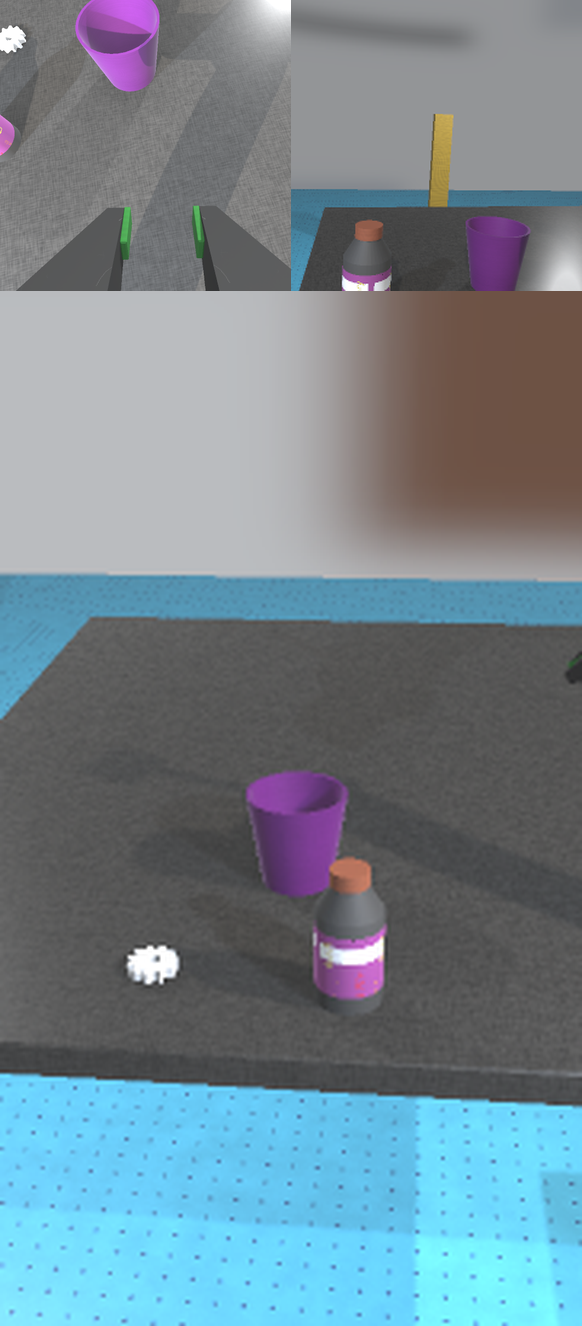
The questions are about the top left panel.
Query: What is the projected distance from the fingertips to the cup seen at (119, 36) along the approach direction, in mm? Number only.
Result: 306
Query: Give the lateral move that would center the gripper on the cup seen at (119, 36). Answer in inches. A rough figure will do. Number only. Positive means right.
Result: -2
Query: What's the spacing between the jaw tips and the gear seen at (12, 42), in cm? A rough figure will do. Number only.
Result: 40
